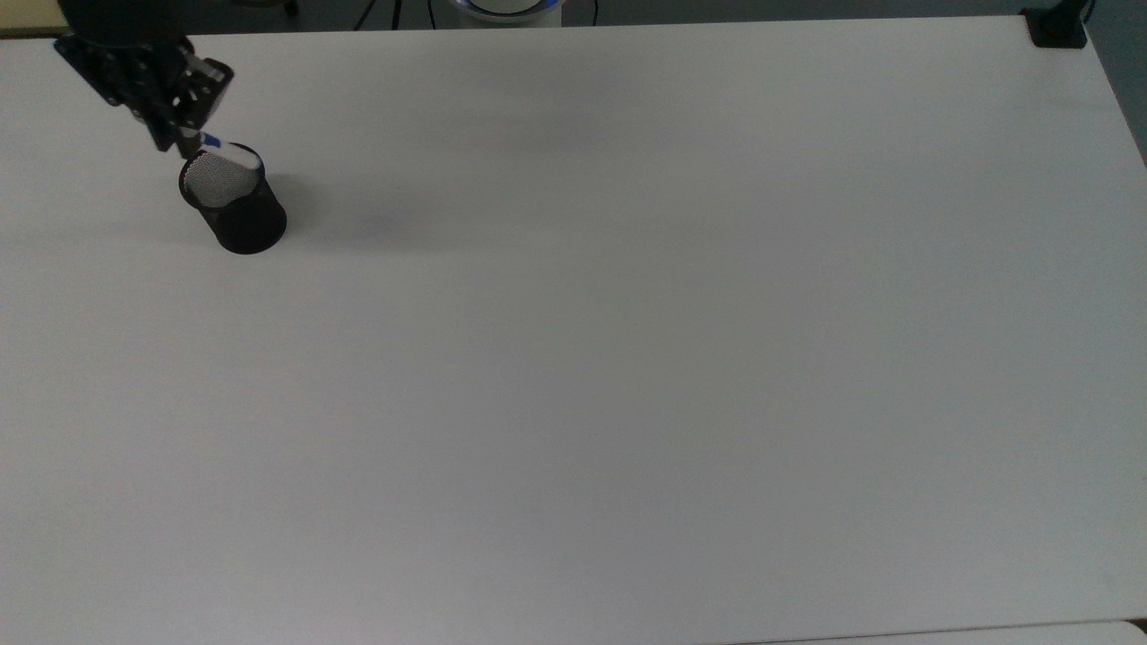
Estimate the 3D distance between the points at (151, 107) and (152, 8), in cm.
11.8
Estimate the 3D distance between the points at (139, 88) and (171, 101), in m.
0.03
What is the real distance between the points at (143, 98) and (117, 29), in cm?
10.5
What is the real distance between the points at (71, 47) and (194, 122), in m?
0.10
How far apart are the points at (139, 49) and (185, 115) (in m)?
0.06
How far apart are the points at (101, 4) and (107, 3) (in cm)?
0.4
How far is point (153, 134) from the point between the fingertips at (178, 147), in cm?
2.5
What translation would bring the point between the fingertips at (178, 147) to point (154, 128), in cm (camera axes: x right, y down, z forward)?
-0.6, -0.9, -2.7
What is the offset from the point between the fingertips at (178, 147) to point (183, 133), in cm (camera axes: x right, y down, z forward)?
1.7, -0.5, -2.8
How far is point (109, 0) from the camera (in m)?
0.51
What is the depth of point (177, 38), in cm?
56.5
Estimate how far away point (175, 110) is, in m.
0.61
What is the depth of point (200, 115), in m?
0.61
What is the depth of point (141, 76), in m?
0.58
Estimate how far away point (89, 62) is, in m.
0.60
